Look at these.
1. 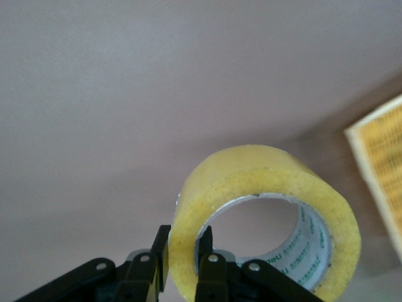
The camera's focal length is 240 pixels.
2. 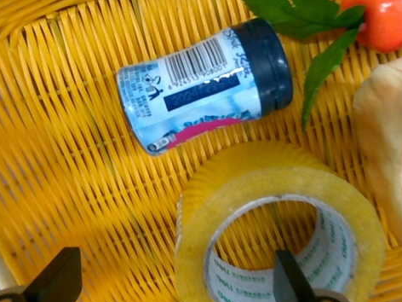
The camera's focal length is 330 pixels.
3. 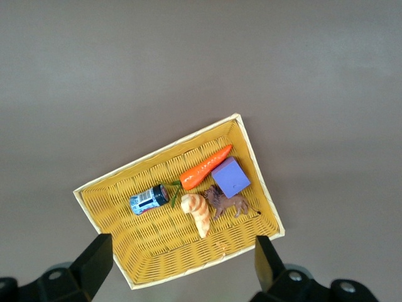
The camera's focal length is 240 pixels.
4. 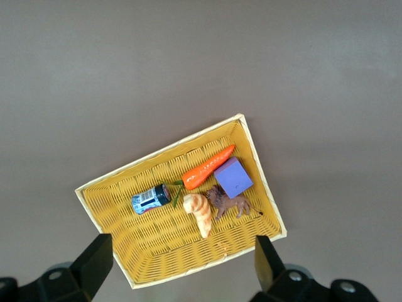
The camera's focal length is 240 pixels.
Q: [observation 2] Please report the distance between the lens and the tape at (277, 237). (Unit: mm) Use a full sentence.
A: From the lens, the tape at (277, 237) is about 225 mm away.
